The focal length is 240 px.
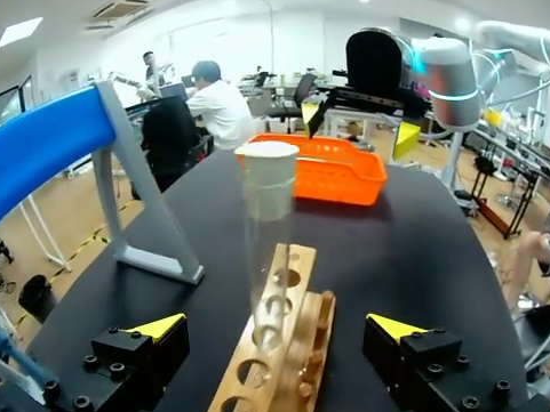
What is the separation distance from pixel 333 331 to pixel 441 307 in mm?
160

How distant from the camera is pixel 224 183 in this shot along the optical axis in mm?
549

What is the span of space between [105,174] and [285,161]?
0.275 meters

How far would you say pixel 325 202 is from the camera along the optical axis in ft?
1.545

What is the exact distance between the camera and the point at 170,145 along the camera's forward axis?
1.160m

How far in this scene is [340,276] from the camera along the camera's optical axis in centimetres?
31.0

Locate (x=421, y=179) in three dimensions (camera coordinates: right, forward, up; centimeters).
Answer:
(39.9, 57.7, 8.0)

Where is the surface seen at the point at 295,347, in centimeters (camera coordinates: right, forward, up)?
(2.1, 21.2, -14.1)

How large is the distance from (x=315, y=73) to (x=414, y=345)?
14.127 feet

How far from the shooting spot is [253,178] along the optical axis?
0.081m

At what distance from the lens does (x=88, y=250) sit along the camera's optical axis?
4.931 ft

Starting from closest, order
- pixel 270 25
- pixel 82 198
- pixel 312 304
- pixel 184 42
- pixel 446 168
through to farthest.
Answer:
pixel 312 304
pixel 446 168
pixel 82 198
pixel 270 25
pixel 184 42

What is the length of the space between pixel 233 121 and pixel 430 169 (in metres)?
2.056

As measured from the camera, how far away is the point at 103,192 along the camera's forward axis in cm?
25.9

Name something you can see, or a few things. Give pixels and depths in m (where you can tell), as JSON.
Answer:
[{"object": "pipette stand", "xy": [281, 365], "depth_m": 0.134}, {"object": "test tube", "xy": [269, 241]}]

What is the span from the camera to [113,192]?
0.277 m

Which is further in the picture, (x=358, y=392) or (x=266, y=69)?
(x=266, y=69)

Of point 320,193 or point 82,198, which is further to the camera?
point 82,198
